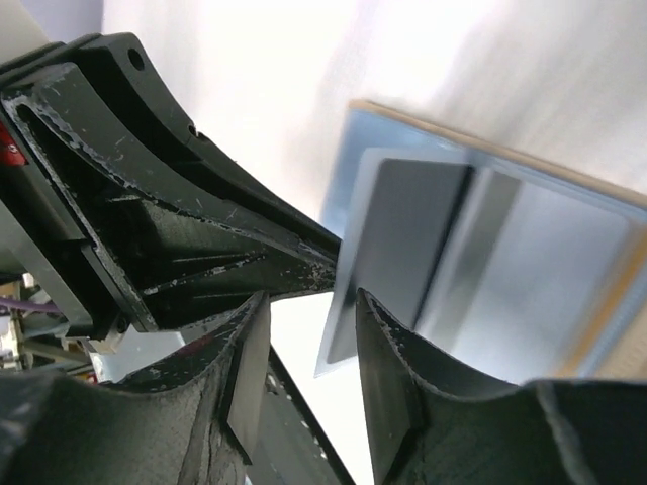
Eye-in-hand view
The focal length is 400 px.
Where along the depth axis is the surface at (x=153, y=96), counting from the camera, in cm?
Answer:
14.0 centimeters
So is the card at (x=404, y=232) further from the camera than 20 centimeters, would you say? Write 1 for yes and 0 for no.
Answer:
0
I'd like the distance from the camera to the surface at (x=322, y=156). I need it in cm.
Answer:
23.4 centimeters
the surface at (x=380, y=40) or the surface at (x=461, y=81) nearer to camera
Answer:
The surface at (x=461, y=81)
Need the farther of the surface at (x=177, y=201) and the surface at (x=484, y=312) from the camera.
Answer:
The surface at (x=484, y=312)
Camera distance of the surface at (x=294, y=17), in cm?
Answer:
23.8 centimeters
